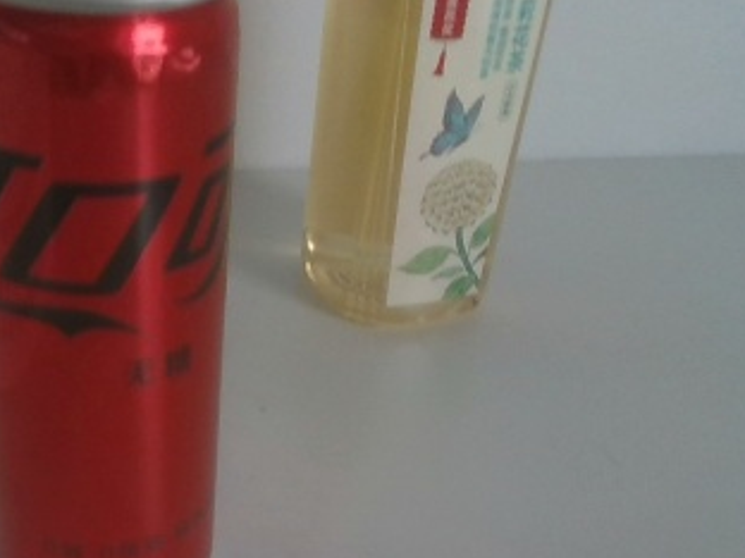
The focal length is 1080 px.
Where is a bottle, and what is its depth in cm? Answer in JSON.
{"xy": [426, 70], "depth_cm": 32.7}
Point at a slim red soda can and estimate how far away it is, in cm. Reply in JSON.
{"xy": [87, 79], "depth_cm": 17.5}
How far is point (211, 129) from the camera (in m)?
0.20
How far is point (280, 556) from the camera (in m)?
0.28
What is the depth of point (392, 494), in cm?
31.0
